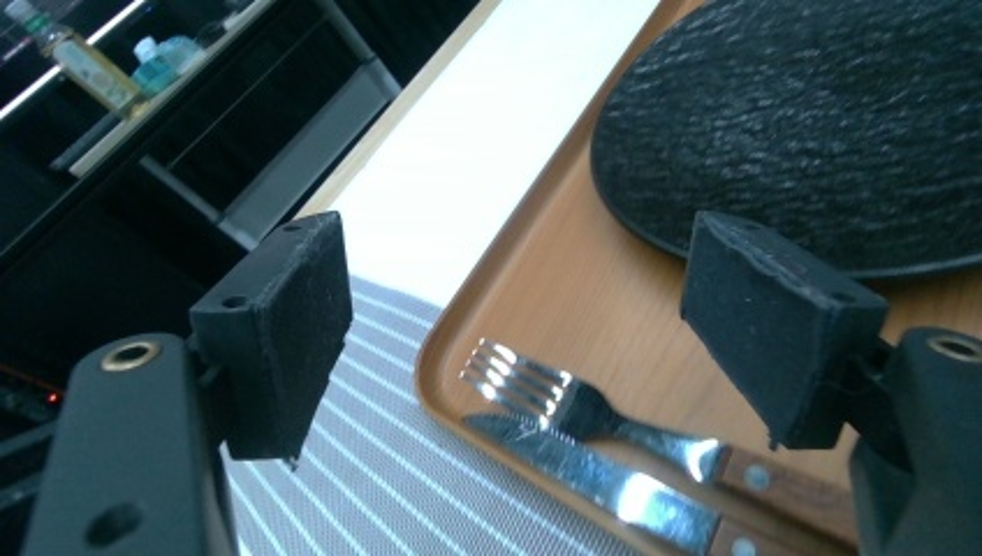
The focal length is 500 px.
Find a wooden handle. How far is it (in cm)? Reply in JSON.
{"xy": [793, 492], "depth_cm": 13.1}
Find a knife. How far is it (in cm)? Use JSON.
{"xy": [626, 492], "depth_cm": 16.4}
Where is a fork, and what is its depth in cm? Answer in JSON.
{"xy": [536, 390], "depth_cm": 20.6}
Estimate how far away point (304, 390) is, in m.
0.085
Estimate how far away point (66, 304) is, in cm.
144.7
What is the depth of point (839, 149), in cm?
19.0
